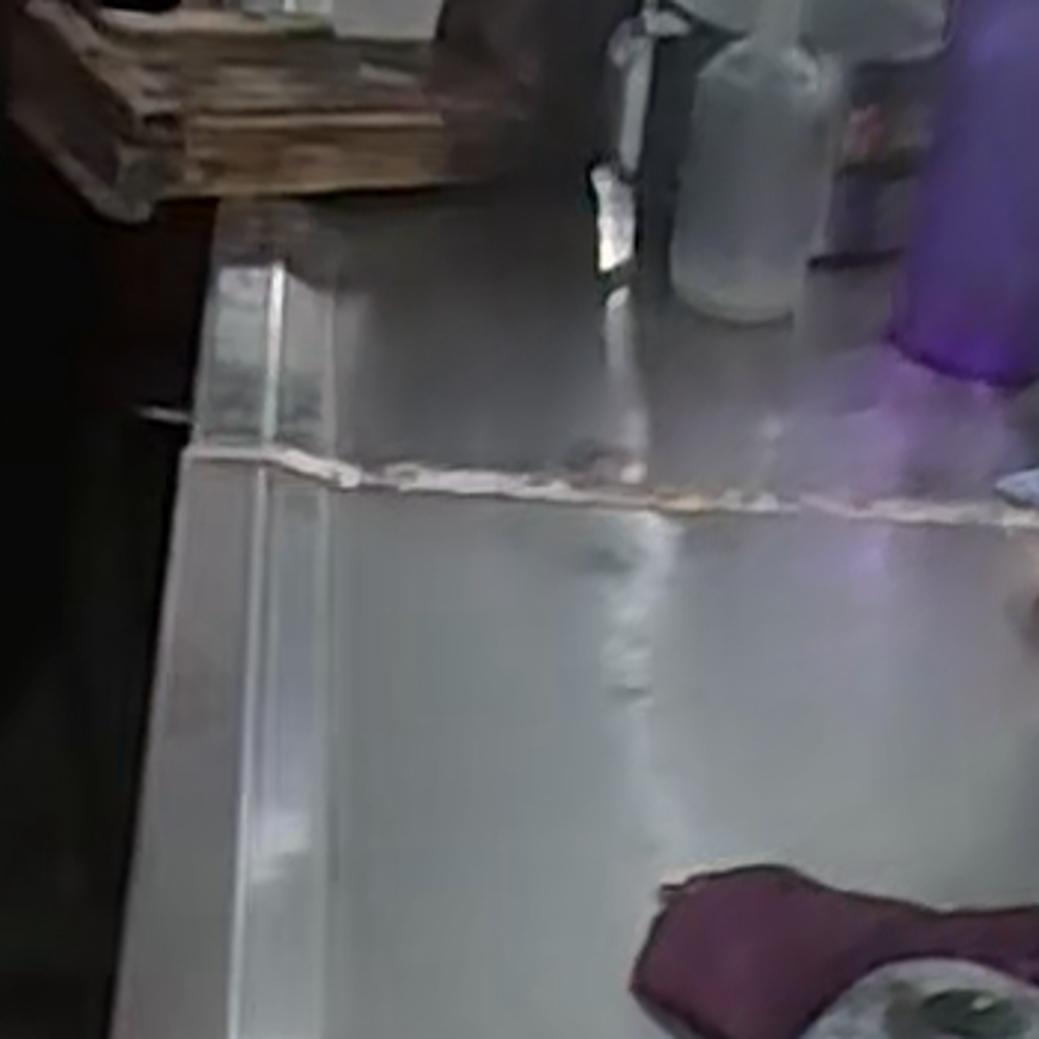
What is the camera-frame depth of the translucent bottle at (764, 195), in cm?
83.8
